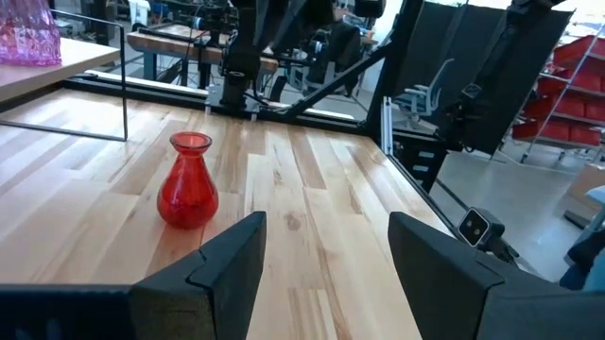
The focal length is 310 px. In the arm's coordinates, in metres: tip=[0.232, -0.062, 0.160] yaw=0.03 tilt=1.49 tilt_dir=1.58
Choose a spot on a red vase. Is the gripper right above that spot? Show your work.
Red vase: at (187, 195)
Where the gripper would land: below the picture
Offset right in the picture ≈ -0.116 m
Offset up in the picture ≈ 0.204 m
Picture right, in the arm's axes = (cos(yaw), sin(yaw)) = (cos(0.03), sin(0.03)) = (1.000, 0.030)
Picture up, in the arm's axes = (-sin(yaw), cos(yaw)) = (-0.030, 1.000)
Move = offset right · picture right + offset up · picture up = -0.116 · (1.000, 0.030) + 0.204 · (-0.030, 1.000) = (-0.122, 0.201) m
Target = tip + move = (0.232, -0.062) + (-0.122, 0.201) = (0.110, 0.139) m
Length of the move = √((-0.122)² + 0.201²) = 0.235 m
Lined up (within 0.02 m)? 0.235 ≥ 0.02, so no
